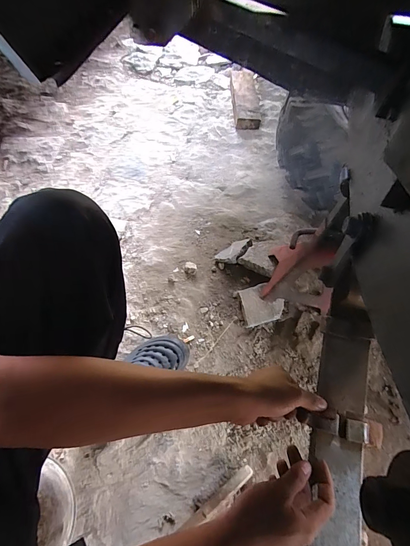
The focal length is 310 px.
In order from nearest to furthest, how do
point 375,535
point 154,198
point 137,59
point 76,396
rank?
point 76,396
point 375,535
point 154,198
point 137,59

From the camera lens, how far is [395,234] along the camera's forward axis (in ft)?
1.15

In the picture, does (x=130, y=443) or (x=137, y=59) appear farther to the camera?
(x=137, y=59)

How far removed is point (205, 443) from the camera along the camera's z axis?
0.64 metres

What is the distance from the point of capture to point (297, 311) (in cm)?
79.3

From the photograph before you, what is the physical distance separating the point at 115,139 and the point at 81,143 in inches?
4.70

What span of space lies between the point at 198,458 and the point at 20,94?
1468mm

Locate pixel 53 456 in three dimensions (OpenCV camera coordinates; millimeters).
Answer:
(-303, 368, 618)

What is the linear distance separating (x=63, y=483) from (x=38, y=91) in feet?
4.49

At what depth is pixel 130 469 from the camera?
616 millimetres

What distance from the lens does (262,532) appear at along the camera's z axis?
323mm

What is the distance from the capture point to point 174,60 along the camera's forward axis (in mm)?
1471

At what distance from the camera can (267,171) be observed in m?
1.12

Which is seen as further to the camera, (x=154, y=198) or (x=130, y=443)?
(x=154, y=198)

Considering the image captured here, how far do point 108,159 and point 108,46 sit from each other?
751 mm

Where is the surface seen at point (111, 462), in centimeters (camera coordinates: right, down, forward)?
(-18.6, 38.0, 61.8)

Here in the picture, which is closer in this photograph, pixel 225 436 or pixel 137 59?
pixel 225 436

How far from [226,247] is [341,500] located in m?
0.66

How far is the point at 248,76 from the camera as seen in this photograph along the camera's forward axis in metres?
1.34

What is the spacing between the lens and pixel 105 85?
1329 millimetres

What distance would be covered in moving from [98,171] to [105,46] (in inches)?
31.79

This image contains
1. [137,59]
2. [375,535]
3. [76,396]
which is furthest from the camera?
[137,59]

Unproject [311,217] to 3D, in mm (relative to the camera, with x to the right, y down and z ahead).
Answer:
(333, -174, 963)
